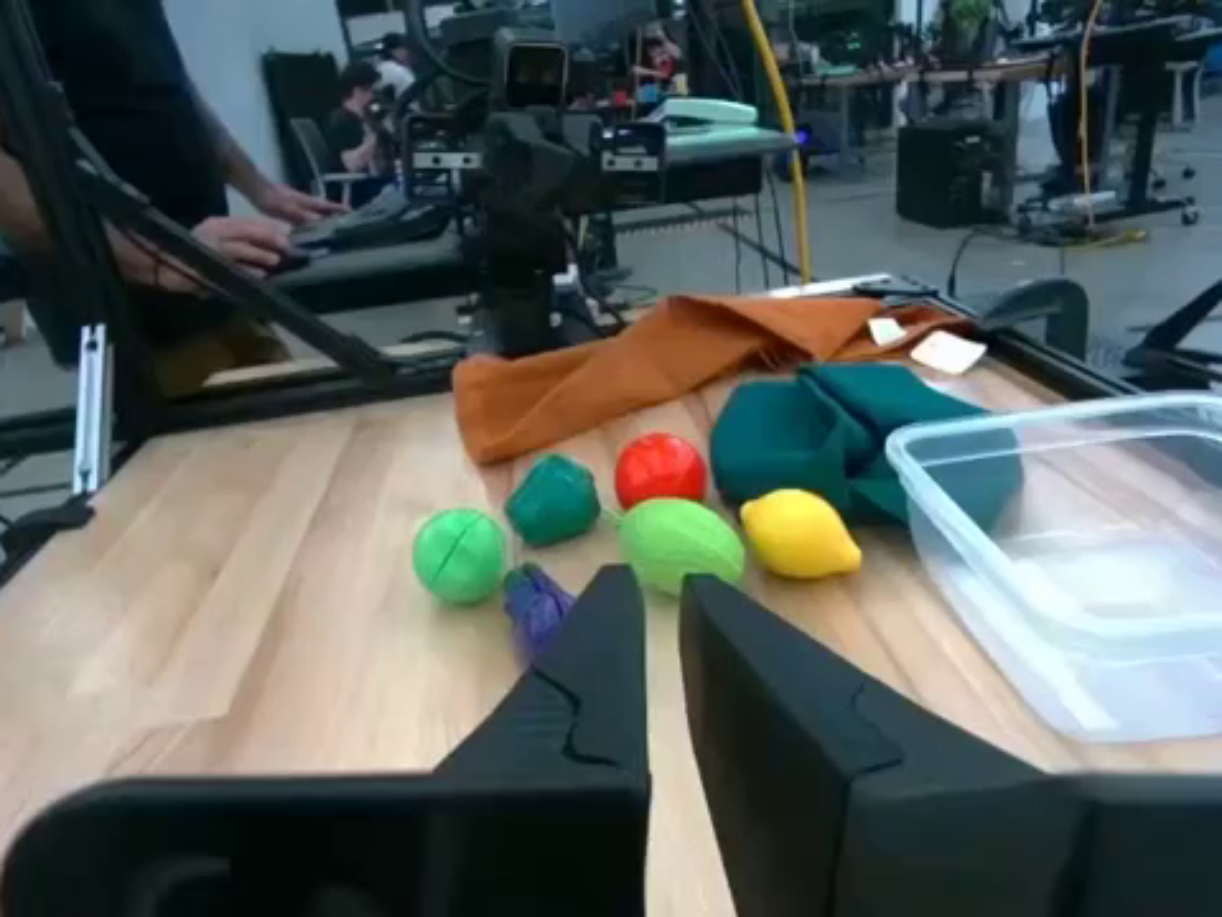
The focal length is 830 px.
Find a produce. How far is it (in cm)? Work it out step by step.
Pixel: (658, 469)
Endpoints: (615, 473), (704, 463)
Span in the image = sqrt((704 - 615)**2 + (473 - 463)**2) = 90 px
Real span ~ 5.2 cm
Depth = focal length * real span / span in the image = 830 * 5.2 / 90 = 48.0 cm
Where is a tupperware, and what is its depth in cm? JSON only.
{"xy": [1136, 574], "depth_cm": 38.8}
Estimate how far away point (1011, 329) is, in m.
0.66
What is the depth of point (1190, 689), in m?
0.29
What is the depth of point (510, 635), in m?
0.41
